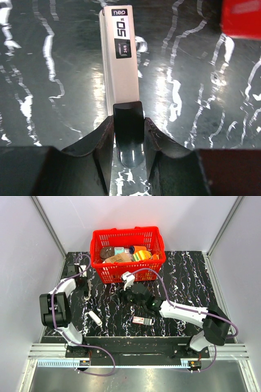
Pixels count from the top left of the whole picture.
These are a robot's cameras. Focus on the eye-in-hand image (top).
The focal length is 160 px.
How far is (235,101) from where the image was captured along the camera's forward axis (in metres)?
0.199

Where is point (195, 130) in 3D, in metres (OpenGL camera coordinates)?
(0.085, -0.041, -0.208)

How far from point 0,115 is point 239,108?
0.296m

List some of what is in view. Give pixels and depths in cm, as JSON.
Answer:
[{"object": "stapler", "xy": [120, 61], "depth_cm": 13.3}]

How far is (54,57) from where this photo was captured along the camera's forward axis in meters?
0.171

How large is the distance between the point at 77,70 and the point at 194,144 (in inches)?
6.96

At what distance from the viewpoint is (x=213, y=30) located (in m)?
0.171

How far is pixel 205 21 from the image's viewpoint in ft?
0.550

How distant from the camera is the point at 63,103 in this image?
0.614ft

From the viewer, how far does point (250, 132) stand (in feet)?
0.703

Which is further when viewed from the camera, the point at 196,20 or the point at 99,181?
the point at 196,20

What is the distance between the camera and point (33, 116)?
190 mm

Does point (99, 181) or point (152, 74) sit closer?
point (99, 181)

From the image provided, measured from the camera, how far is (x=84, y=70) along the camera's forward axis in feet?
0.580

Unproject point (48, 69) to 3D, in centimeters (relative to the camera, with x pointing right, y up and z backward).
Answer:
(-9.1, 3.3, -17.4)

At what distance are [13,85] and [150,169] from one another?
0.587ft

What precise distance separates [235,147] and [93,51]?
22.8cm

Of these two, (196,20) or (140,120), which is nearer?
(140,120)
